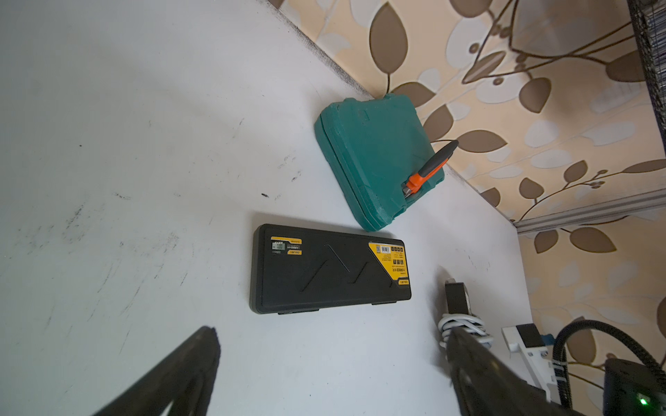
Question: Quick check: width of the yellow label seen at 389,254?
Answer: 2.5 in

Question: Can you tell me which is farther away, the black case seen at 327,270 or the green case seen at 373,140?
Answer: the green case

